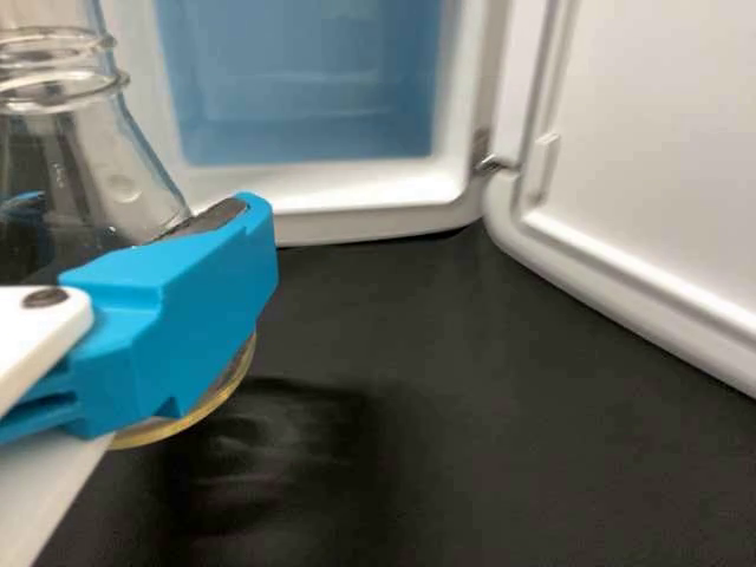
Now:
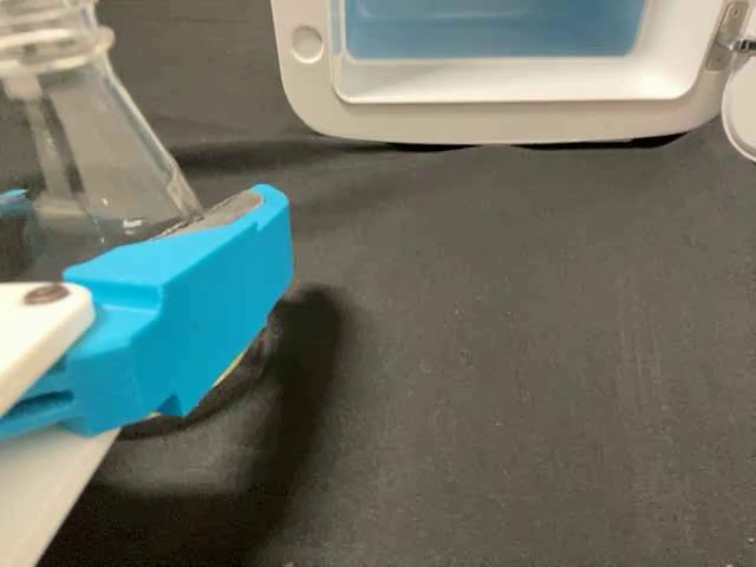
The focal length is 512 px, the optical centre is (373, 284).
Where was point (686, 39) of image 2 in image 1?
[455, 154]
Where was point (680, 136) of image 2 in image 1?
[458, 232]
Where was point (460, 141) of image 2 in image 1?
[281, 244]
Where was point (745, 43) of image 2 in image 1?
[488, 164]
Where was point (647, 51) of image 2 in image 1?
[439, 154]
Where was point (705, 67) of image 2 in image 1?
[468, 179]
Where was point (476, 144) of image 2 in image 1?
[297, 246]
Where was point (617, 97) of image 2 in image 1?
[405, 203]
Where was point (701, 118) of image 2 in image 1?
[474, 216]
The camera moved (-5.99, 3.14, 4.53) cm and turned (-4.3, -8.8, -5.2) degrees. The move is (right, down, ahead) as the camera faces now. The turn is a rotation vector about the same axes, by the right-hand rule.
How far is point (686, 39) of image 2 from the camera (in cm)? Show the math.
Same point in image 1: (455, 154)
Lens distortion: small
Corrected for the turn = (455, 154) rotated by (4.3, 8.8, 5.2) degrees = (555, 118)
Parallax in x = 555 - 686 = -131 px
Pixels from centre = 555 - 373 = 182 px
Depth = (focal length * move right - pixels from centre * move ahead) / parallax = (512 * (-5.99) - 182 * 4.53) / (-131) = (-3066.88 - 824.46) / (-131) = -3891.34 / (-131) = 29.7 cm
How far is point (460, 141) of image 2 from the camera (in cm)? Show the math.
Same point in image 1: (281, 244)
Lens distortion: small
Corrected for the turn = (281, 244) rotated by (4.3, 8.8, 5.2) degrees = (366, 201)
Parallax in x = 366 - 460 = -94 px
Pixels from centre = 366 - 373 = -7 px
Depth = (focal length * move right - pixels from centre * move ahead) / parallax = (512 * (-5.99) - (-7) * 4.53) / (-94) = (-3066.88 - (-31.71)) / (-94) = -3035.17 / (-94) = 32.3 cm
